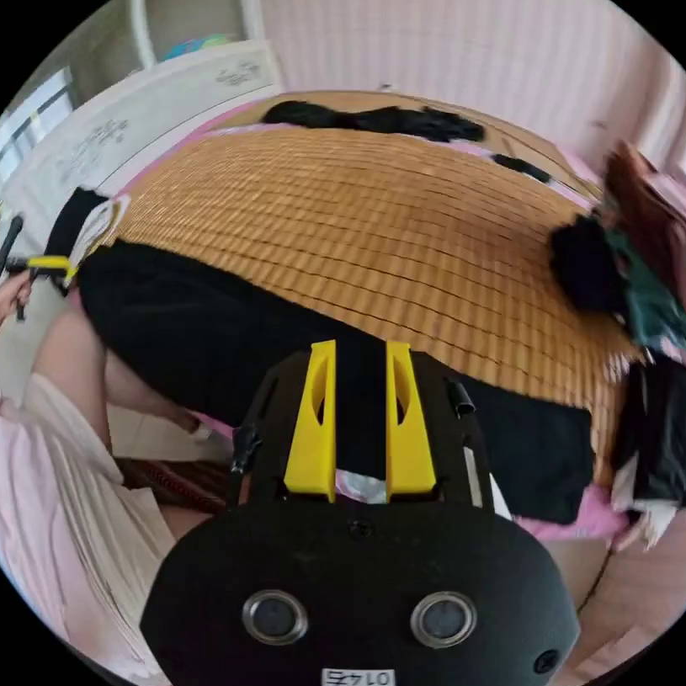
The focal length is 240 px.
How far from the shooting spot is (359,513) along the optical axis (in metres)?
0.047

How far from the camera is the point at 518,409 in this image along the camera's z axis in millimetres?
225

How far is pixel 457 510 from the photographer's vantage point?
0.044 metres

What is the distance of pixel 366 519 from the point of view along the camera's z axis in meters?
0.046

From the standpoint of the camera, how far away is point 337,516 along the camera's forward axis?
0.047m

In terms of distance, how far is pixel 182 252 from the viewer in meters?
0.384

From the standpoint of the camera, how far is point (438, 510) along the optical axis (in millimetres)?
45

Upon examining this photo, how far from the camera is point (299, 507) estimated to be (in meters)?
0.049
